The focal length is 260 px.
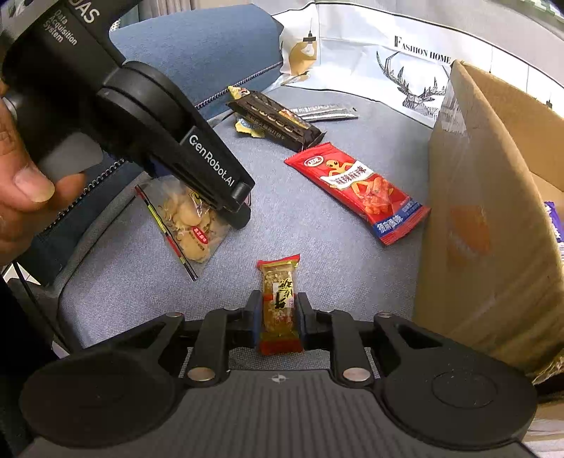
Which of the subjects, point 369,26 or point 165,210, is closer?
point 165,210

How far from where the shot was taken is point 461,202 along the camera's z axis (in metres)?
0.135

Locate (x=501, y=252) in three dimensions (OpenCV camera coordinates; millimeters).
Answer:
(86, 6, 75)

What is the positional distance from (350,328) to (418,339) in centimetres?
2.4

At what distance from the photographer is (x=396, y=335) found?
0.238 ft

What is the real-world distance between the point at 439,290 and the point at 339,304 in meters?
0.068

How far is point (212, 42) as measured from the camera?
27.1cm

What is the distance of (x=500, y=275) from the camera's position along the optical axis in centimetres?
7.2

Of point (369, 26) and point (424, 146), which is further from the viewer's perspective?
point (369, 26)

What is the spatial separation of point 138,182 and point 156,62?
13.2 cm

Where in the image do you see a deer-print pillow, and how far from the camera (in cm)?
(405,67), 40.7 cm

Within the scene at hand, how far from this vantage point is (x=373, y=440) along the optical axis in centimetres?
3.5

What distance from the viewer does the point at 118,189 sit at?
229mm

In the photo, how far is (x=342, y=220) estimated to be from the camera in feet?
0.716

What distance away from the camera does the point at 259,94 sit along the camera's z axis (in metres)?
0.285

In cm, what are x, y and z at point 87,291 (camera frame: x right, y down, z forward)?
(-16.2, 4.6, 17.6)

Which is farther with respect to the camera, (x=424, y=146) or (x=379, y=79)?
(x=379, y=79)

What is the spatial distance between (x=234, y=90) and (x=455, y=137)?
286 mm
